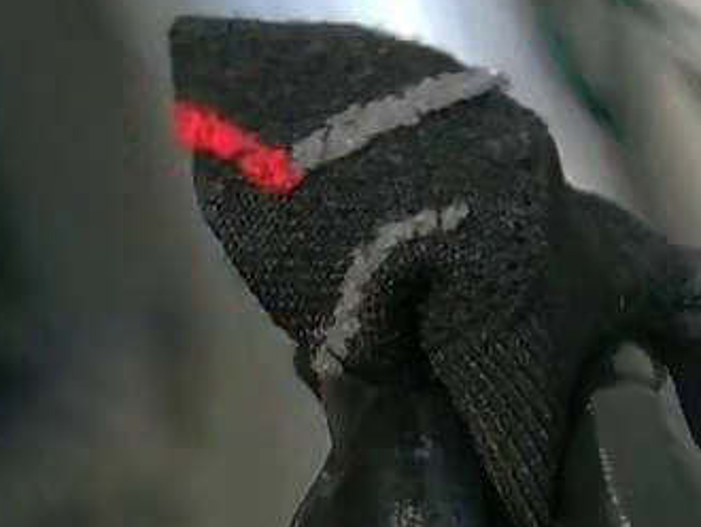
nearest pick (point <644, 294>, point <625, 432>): point <625, 432>
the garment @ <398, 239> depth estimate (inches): 2.8
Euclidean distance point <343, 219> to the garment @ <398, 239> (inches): 0.2
